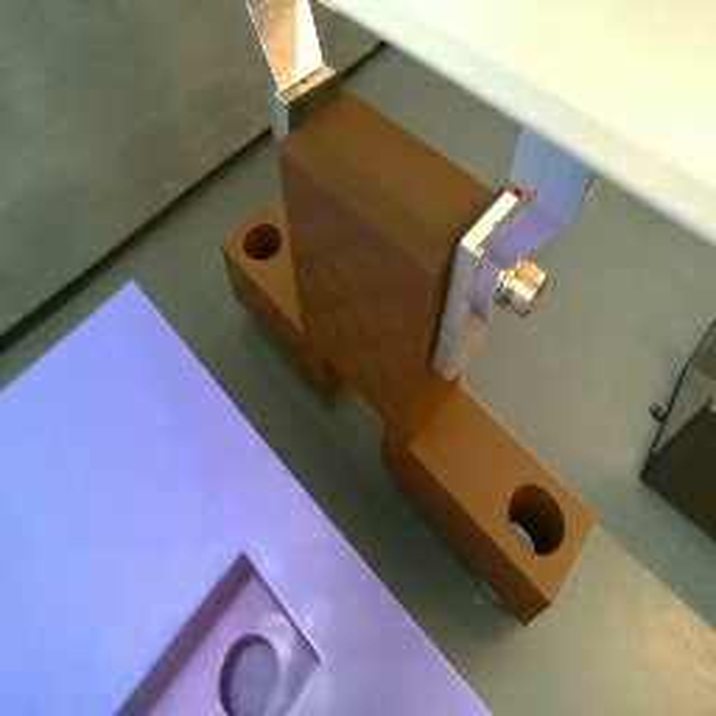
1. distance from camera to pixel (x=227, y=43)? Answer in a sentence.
The depth of pixel (x=227, y=43) is 28.4 cm.
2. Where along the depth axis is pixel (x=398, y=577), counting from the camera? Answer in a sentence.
The estimated depth of pixel (x=398, y=577) from the camera is 18.0 cm.
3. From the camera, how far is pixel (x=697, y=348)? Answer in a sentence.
Pixel (x=697, y=348) appears at a camera distance of 21.5 cm.
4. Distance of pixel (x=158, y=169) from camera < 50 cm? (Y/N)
Y
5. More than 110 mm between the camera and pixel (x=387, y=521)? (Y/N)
Y
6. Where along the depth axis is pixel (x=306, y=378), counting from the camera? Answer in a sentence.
The distance between the lens and pixel (x=306, y=378) is 22.2 cm.
